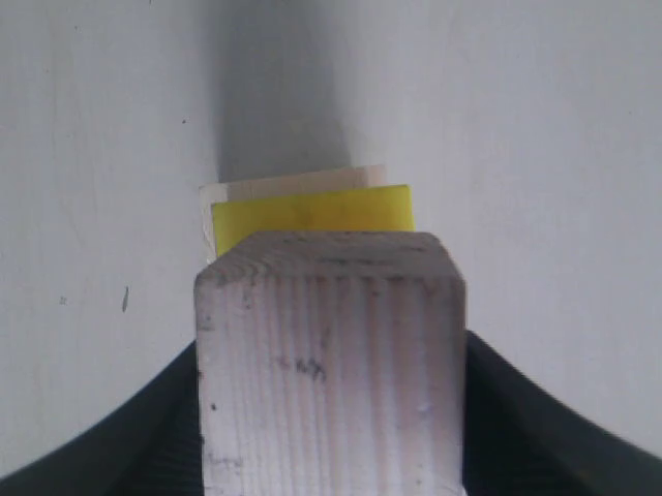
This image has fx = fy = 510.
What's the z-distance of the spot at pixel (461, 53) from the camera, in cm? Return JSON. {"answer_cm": 29.8}
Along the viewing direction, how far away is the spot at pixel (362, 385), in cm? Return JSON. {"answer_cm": 8.1}
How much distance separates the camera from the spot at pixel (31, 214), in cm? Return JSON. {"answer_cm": 27.7}
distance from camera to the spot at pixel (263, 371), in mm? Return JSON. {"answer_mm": 83}
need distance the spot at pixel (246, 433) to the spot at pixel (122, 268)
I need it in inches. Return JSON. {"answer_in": 8.8}
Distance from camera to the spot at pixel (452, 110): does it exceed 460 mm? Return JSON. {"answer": false}
